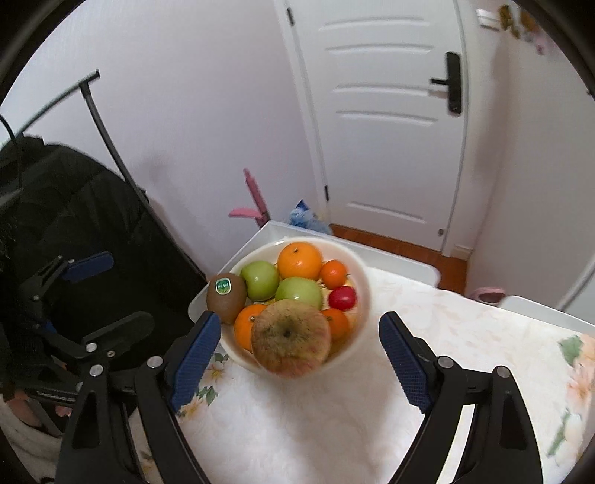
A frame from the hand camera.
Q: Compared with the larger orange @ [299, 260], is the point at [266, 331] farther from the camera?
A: No
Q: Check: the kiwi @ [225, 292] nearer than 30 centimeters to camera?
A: Yes
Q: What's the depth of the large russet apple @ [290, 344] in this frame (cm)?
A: 17.1 centimeters
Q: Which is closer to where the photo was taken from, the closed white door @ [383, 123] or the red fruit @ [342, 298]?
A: The red fruit
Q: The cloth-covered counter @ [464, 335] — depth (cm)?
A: 20.8 centimeters
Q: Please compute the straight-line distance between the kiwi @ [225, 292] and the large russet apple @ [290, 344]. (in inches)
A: 4.5 inches
